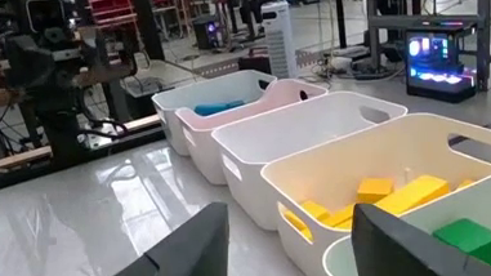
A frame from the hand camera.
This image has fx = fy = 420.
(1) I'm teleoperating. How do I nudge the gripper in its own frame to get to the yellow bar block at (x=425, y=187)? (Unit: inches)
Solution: 5.6 inches to the right, 4.1 inches down, 9.1 inches forward
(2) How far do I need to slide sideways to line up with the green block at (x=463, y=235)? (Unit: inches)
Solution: 5.0 inches to the right
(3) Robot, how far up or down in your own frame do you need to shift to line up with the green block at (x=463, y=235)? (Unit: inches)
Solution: 3.6 inches down
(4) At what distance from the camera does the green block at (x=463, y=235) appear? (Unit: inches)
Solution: 10.5 inches
